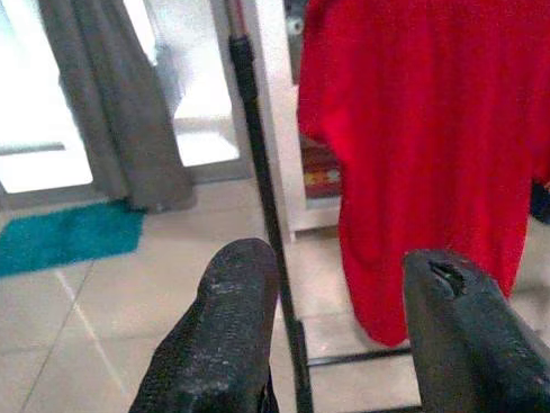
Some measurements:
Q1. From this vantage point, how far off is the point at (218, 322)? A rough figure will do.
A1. 0.07 metres

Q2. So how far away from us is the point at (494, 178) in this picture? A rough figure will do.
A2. 0.54 metres

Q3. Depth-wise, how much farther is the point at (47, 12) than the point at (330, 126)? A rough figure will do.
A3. 0.51 metres

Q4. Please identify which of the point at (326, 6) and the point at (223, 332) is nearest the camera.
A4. the point at (223, 332)

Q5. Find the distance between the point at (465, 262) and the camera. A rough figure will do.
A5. 0.08 metres

